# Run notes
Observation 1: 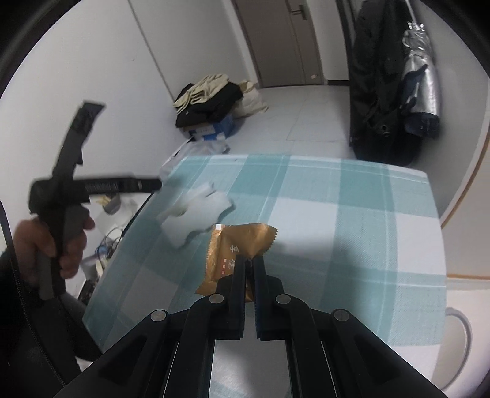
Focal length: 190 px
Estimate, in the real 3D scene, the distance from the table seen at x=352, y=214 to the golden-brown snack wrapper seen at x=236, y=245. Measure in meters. 0.124 m
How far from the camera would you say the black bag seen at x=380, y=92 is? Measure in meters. 0.218 m
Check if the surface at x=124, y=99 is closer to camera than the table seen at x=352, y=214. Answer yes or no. No
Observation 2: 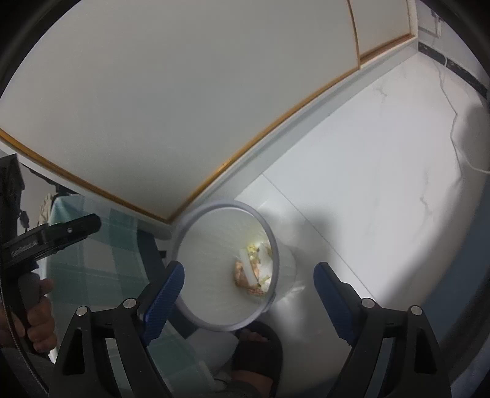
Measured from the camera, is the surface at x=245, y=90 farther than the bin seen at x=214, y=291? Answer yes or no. No
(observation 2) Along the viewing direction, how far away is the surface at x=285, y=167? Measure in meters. 0.490 m
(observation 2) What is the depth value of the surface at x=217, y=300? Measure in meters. 0.337 m
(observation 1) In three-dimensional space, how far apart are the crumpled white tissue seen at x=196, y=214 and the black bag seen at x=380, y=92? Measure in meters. 0.357 m
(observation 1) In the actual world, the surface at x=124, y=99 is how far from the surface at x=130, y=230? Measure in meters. 0.924 m
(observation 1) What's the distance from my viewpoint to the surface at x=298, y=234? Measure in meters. 0.181 m
